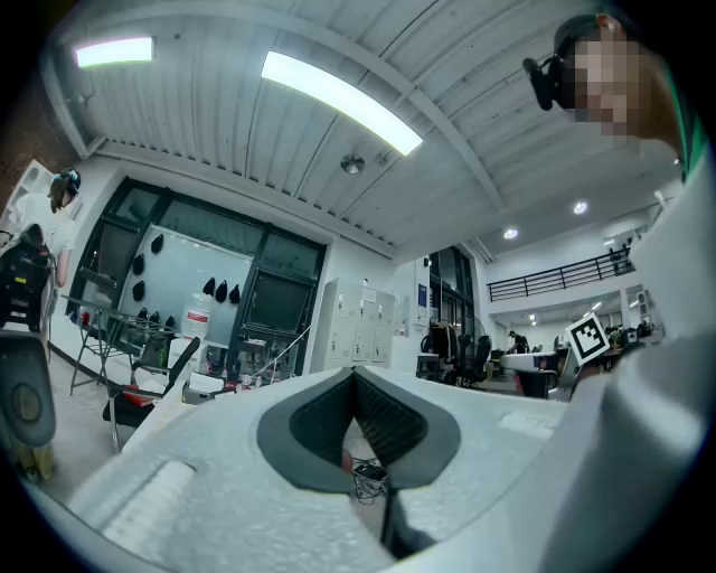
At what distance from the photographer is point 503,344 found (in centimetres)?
621.6

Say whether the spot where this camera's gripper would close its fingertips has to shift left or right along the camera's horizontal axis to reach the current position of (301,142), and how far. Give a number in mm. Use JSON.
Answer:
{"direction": "left", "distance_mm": 564}

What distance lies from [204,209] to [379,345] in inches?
125.43

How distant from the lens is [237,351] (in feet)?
6.245

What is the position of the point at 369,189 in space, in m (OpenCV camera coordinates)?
(0.189, -1.182, 1.975)

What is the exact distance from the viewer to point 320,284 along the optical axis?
2466mm

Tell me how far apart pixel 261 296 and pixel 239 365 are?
1.017 m

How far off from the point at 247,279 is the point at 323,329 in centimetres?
120.0

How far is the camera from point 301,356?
2.253 meters

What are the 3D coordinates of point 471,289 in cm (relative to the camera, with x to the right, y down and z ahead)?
(470.6, 25.7, 602.6)

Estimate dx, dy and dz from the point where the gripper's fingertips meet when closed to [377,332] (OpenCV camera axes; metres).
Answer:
(0.280, 0.582, 1.971)

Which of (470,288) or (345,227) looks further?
(470,288)

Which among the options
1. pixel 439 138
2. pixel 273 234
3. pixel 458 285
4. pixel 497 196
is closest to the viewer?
pixel 439 138

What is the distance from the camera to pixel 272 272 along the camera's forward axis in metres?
2.211

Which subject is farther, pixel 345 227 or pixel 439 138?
pixel 345 227

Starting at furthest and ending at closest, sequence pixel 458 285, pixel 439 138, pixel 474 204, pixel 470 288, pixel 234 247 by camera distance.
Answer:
pixel 470 288
pixel 458 285
pixel 234 247
pixel 474 204
pixel 439 138

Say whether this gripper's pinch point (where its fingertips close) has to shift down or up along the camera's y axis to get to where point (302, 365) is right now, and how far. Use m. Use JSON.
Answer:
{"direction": "down", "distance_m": 1.094}

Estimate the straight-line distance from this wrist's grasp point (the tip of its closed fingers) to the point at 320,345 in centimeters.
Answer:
191.0

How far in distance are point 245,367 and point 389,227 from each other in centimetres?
300.3

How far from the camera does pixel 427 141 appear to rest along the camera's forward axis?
1.261 metres

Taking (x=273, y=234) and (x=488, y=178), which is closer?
(x=488, y=178)

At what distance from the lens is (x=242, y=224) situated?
2.213 metres

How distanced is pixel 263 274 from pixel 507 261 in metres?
8.407

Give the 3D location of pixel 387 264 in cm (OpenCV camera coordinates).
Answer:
(61.4, -34.4, 311.7)

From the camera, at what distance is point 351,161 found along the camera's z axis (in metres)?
1.218

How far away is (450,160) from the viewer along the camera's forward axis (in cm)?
138.9

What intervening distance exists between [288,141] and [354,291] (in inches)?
72.72
